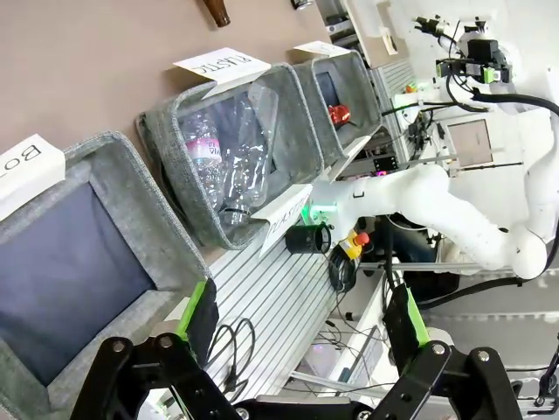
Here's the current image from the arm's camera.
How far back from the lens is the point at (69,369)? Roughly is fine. It's 0.29 m away.
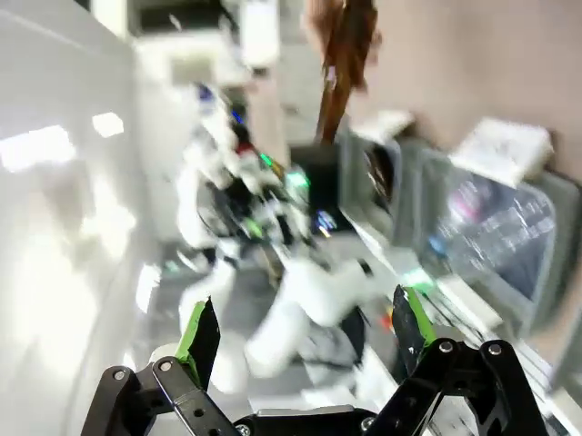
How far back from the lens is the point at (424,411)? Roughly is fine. It's 0.08 m away.
